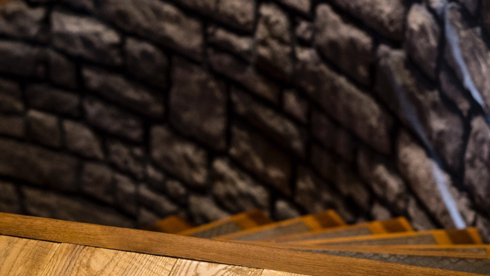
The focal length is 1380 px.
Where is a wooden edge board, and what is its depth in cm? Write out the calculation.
Position in the image: (434, 234)
Endpoints: (274, 242), (480, 235)
Size in the image = sqrt((480 - 274)**2 + (242 - 235)**2) = 206 px
Actual size ~ 65.3 cm
Distance from the camera = focal length * actual size / size in the image = 1380 * 65.3 / 206 = 437.4 cm
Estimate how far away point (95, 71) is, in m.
5.880
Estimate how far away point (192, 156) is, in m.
5.745
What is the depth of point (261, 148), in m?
5.425
